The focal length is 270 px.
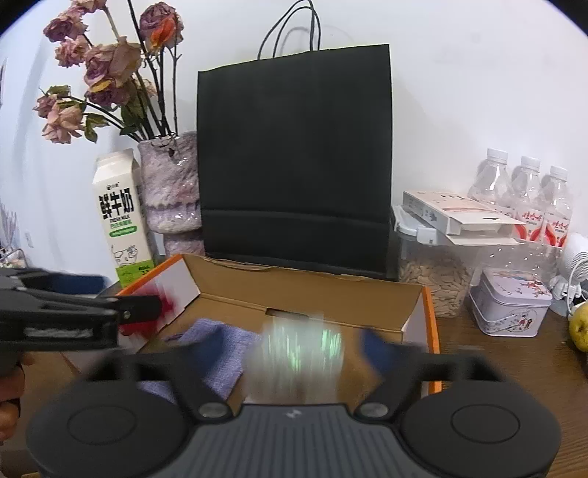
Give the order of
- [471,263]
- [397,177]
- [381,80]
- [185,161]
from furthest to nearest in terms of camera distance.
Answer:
[397,177] > [185,161] > [471,263] > [381,80]

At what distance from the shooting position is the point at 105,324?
0.334 ft

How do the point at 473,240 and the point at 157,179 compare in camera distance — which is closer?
the point at 473,240

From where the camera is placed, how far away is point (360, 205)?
28.9 centimetres

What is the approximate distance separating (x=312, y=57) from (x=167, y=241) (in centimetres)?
34.0

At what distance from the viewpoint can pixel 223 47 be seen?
13.39 inches

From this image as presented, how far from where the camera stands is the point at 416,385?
0.067 m

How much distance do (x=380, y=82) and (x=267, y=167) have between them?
6.44 inches

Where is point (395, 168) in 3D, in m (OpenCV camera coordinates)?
(0.148, -0.143, 0.365)

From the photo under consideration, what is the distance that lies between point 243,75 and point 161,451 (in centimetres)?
35.6

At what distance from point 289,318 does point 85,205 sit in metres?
0.715

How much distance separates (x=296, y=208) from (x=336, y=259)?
78mm

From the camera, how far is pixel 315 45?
0.310m

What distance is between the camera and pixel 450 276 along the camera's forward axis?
300mm

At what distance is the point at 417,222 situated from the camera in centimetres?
29.3

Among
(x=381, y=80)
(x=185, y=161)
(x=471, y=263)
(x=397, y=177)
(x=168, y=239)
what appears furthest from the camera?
(x=168, y=239)

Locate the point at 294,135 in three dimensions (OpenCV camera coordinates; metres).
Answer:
(-0.001, -0.146, 0.283)

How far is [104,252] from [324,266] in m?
0.693

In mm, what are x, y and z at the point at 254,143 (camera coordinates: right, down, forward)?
(-49, -147, 304)

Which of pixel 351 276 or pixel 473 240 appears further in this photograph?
pixel 351 276

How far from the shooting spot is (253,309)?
361 mm

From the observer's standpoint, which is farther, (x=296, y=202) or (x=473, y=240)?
(x=296, y=202)

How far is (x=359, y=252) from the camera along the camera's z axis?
0.313m
